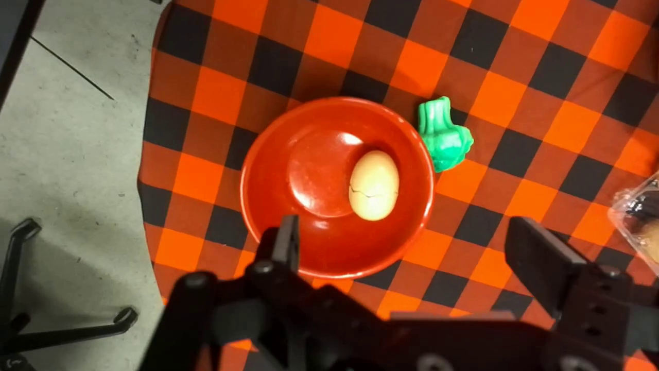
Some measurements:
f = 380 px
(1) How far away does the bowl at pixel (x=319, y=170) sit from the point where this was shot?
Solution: Estimated at 36.6 cm.
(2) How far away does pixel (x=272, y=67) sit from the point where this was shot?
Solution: Estimated at 33.3 cm.
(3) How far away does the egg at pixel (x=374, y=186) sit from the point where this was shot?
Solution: Estimated at 32.9 cm.
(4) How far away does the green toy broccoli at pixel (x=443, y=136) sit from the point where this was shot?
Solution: Estimated at 31.3 cm.
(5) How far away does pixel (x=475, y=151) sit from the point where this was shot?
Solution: Estimated at 36.7 cm.
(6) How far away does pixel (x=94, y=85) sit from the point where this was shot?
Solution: Estimated at 102.4 cm.
